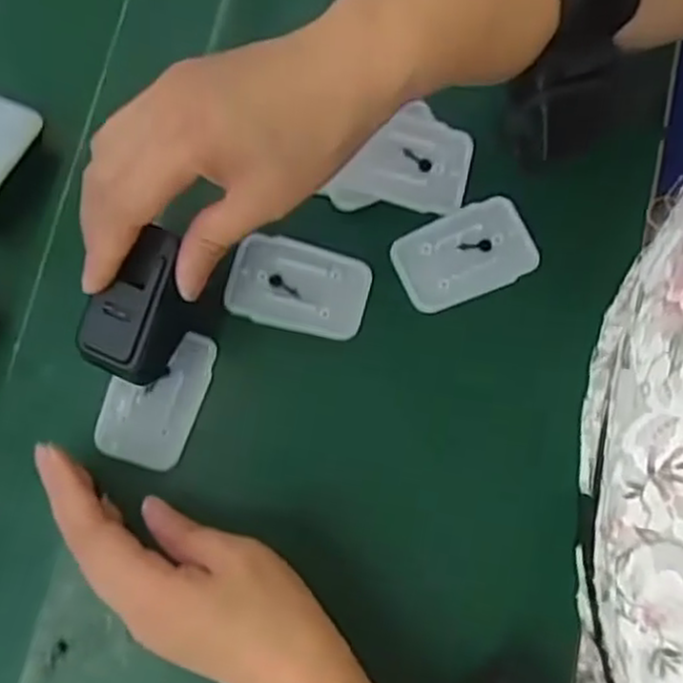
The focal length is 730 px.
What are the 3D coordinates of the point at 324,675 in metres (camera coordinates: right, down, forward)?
(-0.006, 0.128, 0.270)

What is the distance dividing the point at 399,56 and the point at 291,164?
0.179ft

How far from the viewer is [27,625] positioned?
0.329 m

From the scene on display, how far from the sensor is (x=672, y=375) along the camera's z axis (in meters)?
0.223

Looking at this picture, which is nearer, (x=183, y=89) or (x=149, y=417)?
(x=183, y=89)

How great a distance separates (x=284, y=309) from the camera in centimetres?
37.1

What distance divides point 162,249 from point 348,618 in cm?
18.5

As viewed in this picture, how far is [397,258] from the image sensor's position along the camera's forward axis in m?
0.379

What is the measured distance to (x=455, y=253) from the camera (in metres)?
0.383

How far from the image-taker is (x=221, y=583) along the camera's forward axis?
27.9 cm

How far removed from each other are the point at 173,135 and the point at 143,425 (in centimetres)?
14.5

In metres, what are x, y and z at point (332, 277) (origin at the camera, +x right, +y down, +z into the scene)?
(-0.005, -0.032, 0.377)

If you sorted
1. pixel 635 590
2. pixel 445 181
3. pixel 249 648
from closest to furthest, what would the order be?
1. pixel 635 590
2. pixel 249 648
3. pixel 445 181

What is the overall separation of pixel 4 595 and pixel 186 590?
11.5 centimetres

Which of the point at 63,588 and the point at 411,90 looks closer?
the point at 411,90

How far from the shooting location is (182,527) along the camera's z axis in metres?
0.309

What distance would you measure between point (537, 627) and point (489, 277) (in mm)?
173

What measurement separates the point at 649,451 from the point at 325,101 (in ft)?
0.542

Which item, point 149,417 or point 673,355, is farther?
point 149,417

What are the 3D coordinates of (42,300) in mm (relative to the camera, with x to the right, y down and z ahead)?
(-158, -21, 383)

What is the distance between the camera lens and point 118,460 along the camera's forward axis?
0.349m

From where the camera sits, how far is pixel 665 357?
0.226 meters

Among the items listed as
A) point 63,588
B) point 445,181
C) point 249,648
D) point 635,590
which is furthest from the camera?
point 445,181
